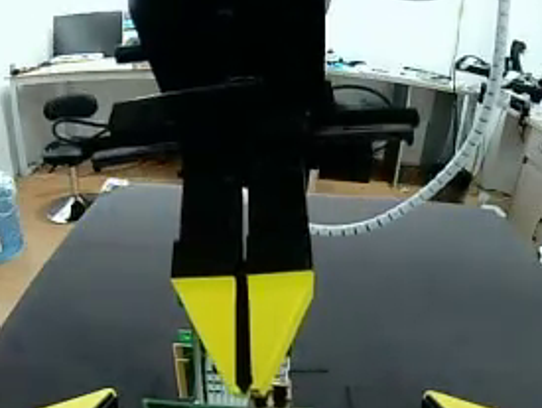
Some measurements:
Input: Quick one: depth of the surface at (32, 54)? Use millimetres.
Output: 2567
Input: What's the distance from my viewpoint to the surface at (523, 18)? Use millimetres.
Output: 2432
Input: What's the z-distance of the surface at (300, 267) from the camera? Use millimetres.
Output: 137
Input: Which of the surface at (164, 211) or the surface at (180, 91) is the shorter distance from the camera?
Output: surface at (180, 91)
Input: does the surface at (50, 351) sit further than 780 mm away from the lens
Output: no
